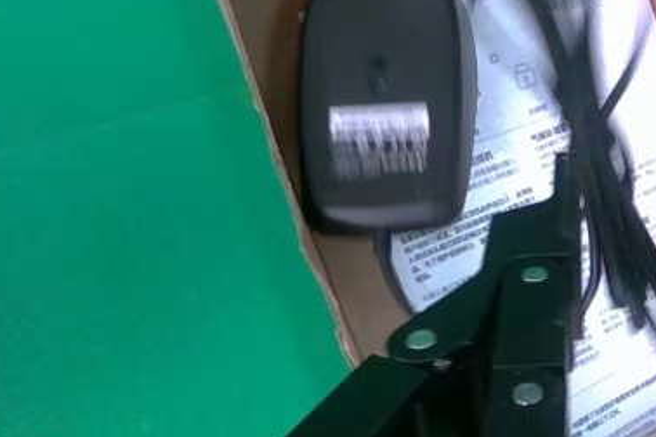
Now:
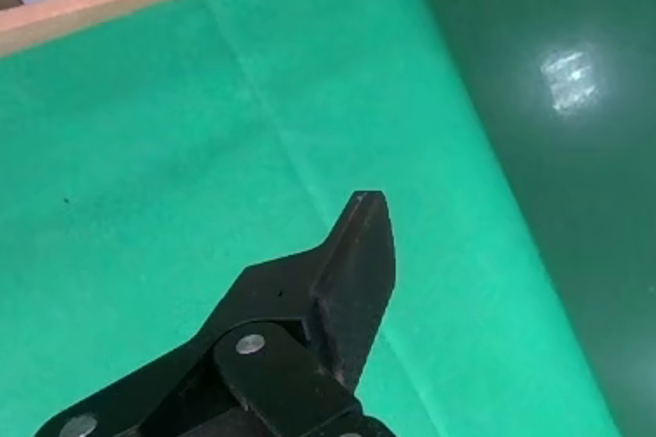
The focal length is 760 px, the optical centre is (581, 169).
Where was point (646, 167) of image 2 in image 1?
out of view
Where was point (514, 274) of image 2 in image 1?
out of view
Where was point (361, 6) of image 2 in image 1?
out of view
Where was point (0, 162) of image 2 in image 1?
out of view
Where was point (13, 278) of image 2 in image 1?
out of view
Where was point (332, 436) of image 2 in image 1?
on the gripper
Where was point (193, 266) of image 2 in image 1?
out of view
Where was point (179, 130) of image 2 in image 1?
out of view
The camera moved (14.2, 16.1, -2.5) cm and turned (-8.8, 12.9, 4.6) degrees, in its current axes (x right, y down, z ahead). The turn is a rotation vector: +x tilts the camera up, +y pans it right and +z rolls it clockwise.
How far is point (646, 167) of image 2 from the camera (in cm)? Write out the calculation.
Match in image 1: out of view, so can't triangulate
Estimated depth ~ 52.7 cm
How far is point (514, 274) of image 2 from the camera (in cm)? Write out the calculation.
Match in image 1: out of view, so can't triangulate
Estimated depth ~ 45.6 cm
